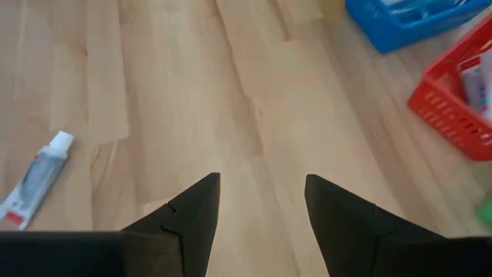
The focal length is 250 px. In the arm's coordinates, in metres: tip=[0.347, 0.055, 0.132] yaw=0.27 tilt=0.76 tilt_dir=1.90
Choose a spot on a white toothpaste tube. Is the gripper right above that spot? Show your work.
White toothpaste tube: pixel (19, 206)
Where the gripper would land: (264, 217)
Error right in the picture ≈ -0.241 m
Error up in the picture ≈ 0.009 m
Picture right, in the arm's axes = (cos(yaw), sin(yaw)) = (cos(0.27), sin(0.27)) = (0.964, 0.267)
Picture up, in the arm's axes = (-sin(yaw), cos(yaw)) = (-0.267, 0.964)
Move = error right * picture right + error up * picture up = -0.241 * (0.964, 0.267) + 0.009 * (-0.267, 0.964) = (-0.235, -0.056) m
Target = tip + move = (0.347, 0.055) + (-0.235, -0.056) = (0.112, -0.001) m
Distance to move = sqrt((-0.235)^2 + (-0.056)^2) = 0.242 m
Lined up (within 0.02 m)? 0.242 >= 0.02, so no
